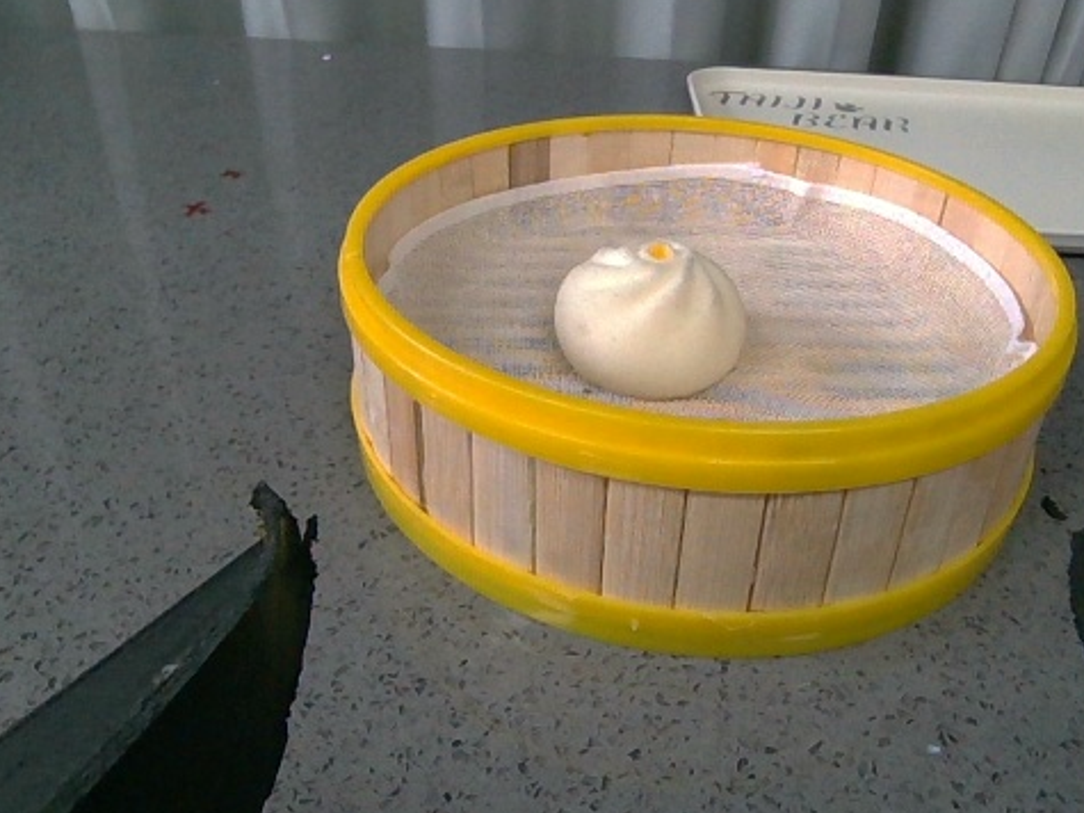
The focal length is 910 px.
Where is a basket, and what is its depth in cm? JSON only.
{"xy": [532, 492], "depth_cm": 20.9}
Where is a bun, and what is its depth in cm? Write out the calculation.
Position in the image: (653, 316)
Opposite edges: (555, 334), (743, 310)
Size in pixels = sqrt((743 - 555)^2 + (334 - 310)^2) = 190 px
Physical size ≈ 5.7 cm
Depth = focal length * physical size / size in pixels = 910 * 5.7 / 190 = 27.3 cm
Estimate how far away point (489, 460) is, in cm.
21.1
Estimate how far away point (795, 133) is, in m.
0.36
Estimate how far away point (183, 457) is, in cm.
27.7
